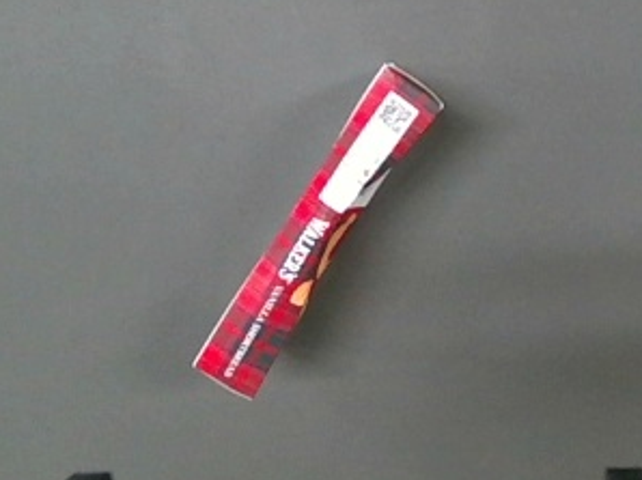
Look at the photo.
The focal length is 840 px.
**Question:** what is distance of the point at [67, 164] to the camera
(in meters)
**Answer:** Approx. 0.581 metres

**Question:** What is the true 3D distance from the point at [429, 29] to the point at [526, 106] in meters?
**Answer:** Approx. 0.082 metres

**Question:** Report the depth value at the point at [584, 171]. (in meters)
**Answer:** Approx. 0.543 metres

